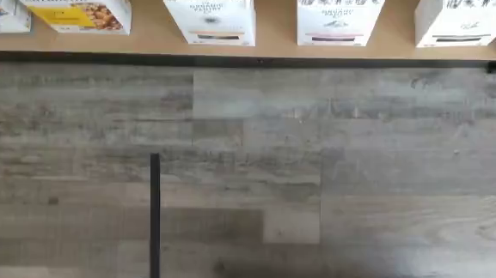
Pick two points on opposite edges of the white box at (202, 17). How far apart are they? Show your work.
Physical size ≈ 12.6 cm
Edge pixels: (173, 17), (254, 17)
Size in the image = 254 − 173 = 81 px
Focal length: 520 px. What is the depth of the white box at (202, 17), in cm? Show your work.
Depth = focal length × physical size ÷ size in the image = 520 × 12.6 ÷ 81 = 80.9 cm
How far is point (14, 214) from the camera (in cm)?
100.4
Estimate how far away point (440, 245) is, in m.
0.949
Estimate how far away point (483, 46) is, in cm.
89.1
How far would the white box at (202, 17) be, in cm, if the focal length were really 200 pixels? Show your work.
Depth = focal length × physical size ÷ size in the image = 200 × 12.6 ÷ 81 = 31.1 cm
